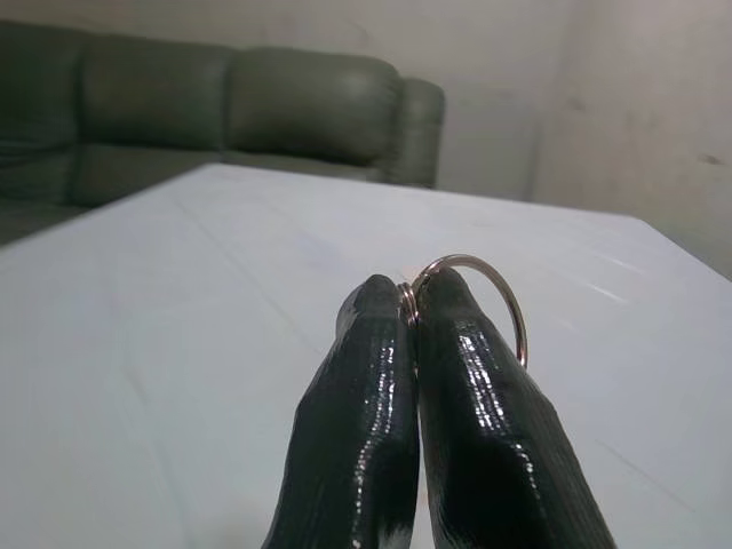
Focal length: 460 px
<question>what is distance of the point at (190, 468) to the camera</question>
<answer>8.8 in</answer>
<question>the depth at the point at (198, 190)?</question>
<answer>31.8 in</answer>
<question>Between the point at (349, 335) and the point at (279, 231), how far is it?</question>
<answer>19.6 in</answer>
